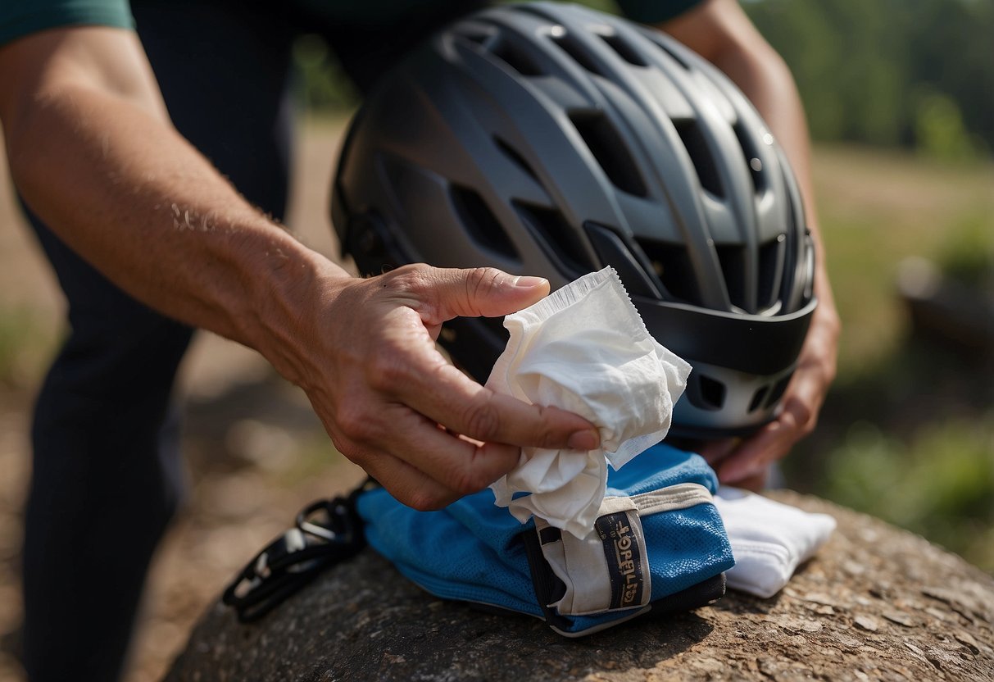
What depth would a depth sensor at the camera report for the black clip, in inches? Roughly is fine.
24

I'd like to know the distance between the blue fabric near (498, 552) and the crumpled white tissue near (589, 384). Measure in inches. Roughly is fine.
4

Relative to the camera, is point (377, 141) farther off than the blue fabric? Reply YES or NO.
YES.

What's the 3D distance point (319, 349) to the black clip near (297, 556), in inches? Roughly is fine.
7

